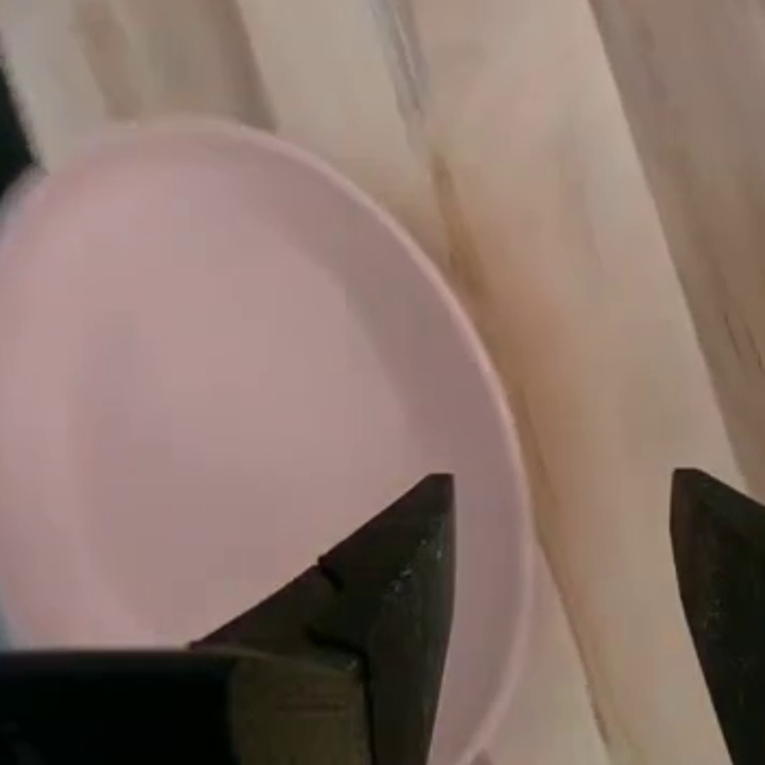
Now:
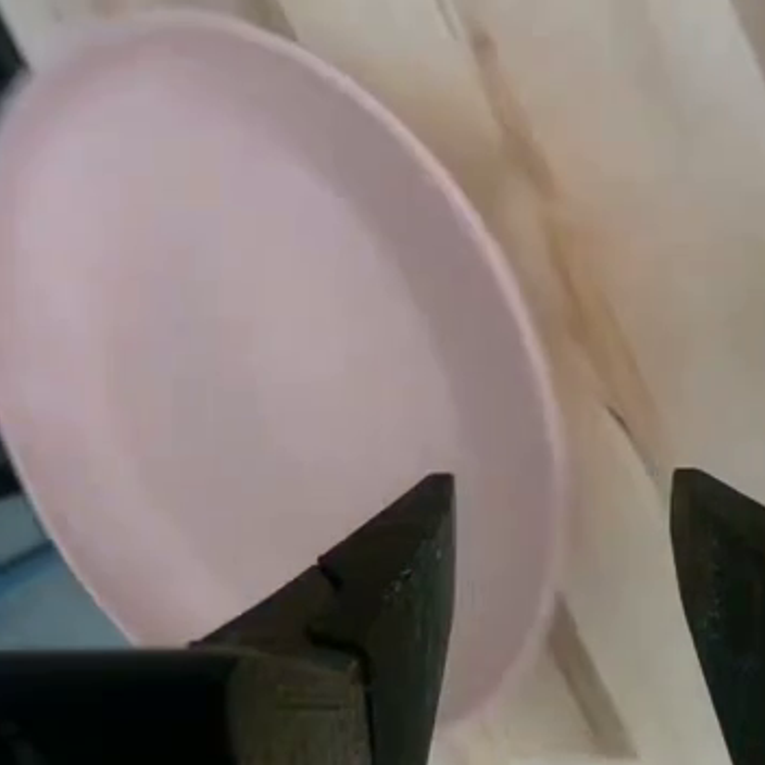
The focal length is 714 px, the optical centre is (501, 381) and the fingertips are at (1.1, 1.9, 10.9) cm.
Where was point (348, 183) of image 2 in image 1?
[320, 257]
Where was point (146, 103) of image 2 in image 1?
[150, 197]
